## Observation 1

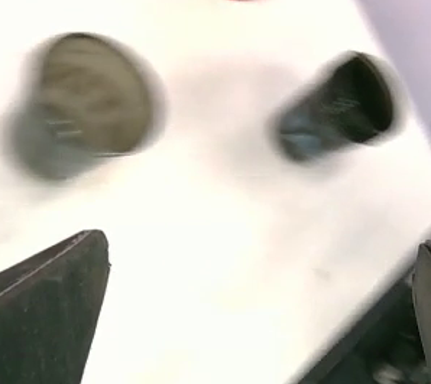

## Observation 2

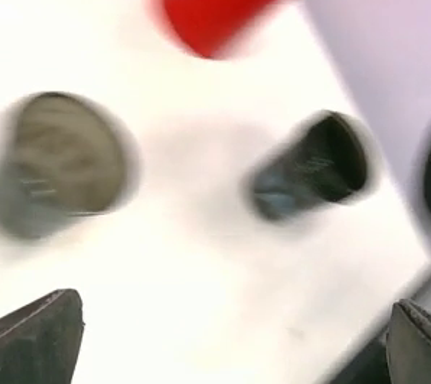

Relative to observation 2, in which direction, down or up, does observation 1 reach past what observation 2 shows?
Down.
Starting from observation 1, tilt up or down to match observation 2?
Up.
